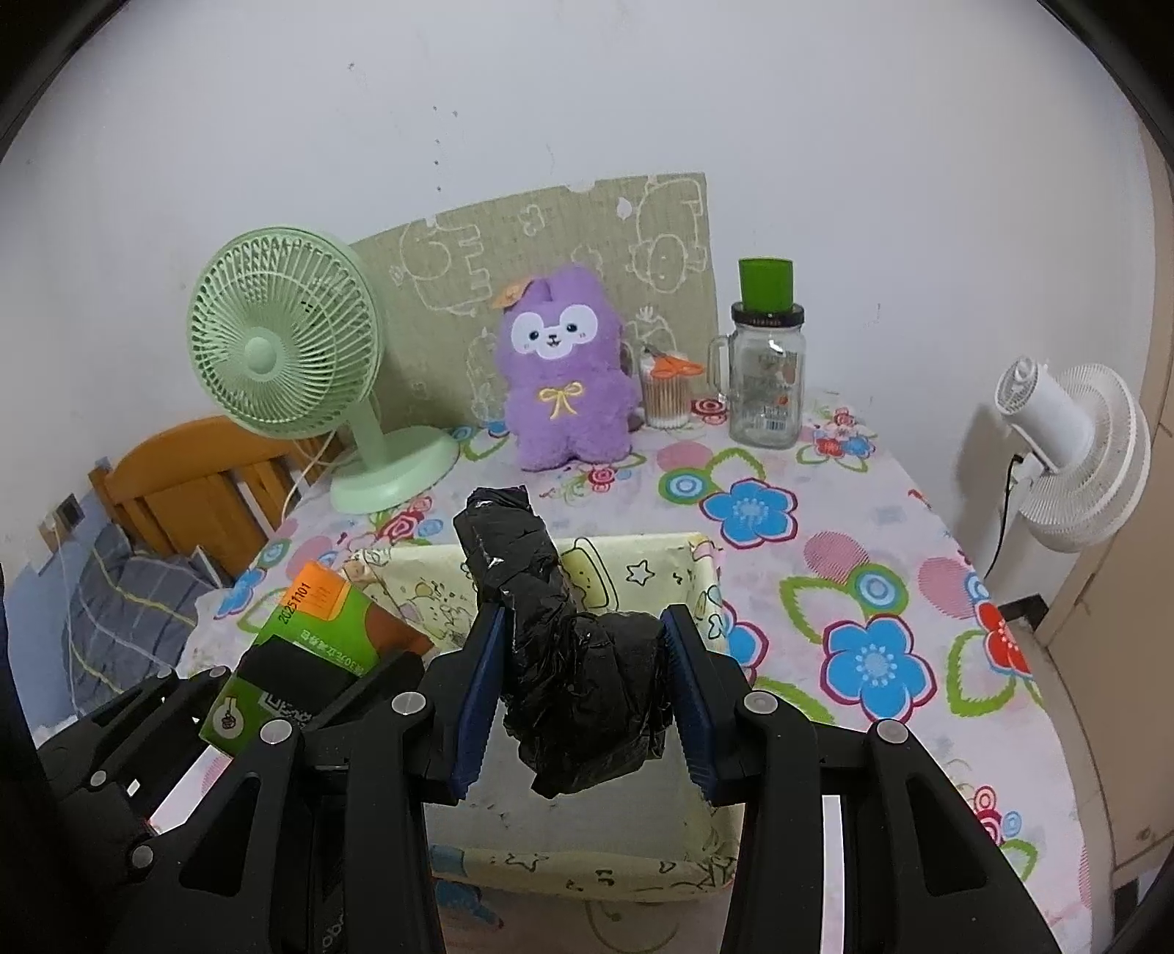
Which of these is longer in real life, the green lid or the purple plush?
purple plush
If the gripper picked up the black plastic bag roll, would it bring it closer to the camera or farther from the camera to place it at the purple plush?
farther
left or right: which way does the green desk fan go to reach the green lid?
right
Seen from the wrist camera, is moving the black plastic bag roll toward the green desk fan a move to the right or to the left?
left
In camera-relative terms, what left/right, up/down and forward/back movement carries the green lid at (768, 279) to the position of the purple plush at (569, 405)? In inches, please. Roughly is fine. Positive means right and down and forward.
(-7, 4, 3)
When the green desk fan is the comparison point, does the black plastic bag roll sit closer to the camera or farther from it?
closer
Which way, up or down in the image, would the black plastic bag roll have to slide to end up at the green lid?
up
Down or up in the picture: which way must the black plastic bag roll go to end up at the green desk fan?
up
